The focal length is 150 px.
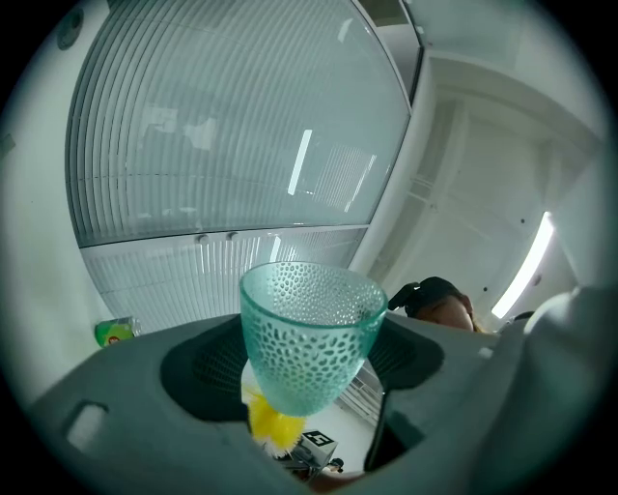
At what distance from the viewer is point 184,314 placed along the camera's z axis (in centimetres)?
44.6

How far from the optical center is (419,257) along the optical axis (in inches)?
73.86

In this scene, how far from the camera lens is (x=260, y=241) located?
0.555 m

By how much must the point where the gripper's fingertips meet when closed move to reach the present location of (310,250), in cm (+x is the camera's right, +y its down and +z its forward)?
(-0.2, -1.1, 75.0)

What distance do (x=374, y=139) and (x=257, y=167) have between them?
0.747 metres

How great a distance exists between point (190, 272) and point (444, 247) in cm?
267.7

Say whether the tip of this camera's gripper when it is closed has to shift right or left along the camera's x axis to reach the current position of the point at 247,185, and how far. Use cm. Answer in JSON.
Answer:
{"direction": "left", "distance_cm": 19.9}

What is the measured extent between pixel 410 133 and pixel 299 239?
1.430 m

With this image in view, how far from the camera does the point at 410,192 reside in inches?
70.77

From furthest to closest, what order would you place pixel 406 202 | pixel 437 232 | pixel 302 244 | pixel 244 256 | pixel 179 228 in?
pixel 406 202 > pixel 437 232 > pixel 302 244 > pixel 244 256 > pixel 179 228

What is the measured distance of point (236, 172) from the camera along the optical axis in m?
0.366

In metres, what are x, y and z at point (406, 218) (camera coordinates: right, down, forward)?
(1.472, -0.378, 1.960)

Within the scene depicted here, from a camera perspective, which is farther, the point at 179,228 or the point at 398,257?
the point at 398,257

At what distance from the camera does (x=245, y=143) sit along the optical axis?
1.110 feet

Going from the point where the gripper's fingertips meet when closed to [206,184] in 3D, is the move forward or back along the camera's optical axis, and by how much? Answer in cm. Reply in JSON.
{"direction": "forward", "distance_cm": 21.5}

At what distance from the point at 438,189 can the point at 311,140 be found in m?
2.120

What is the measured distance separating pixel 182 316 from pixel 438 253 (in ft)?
8.975

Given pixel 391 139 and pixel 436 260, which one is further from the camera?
pixel 436 260

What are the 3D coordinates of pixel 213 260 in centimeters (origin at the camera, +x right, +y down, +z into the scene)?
(-33.3, 5.9, 45.1)

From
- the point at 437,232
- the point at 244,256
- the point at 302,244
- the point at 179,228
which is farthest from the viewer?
the point at 437,232

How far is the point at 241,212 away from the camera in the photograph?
0.445 meters

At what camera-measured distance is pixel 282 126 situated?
0.375 meters

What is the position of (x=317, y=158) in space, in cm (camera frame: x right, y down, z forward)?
(3.1, -34.6, 53.6)

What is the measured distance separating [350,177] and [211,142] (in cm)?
67.9

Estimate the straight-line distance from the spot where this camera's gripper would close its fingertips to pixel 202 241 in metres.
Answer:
0.407

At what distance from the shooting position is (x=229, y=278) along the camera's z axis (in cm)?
53.5

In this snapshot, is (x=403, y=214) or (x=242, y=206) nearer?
(x=242, y=206)
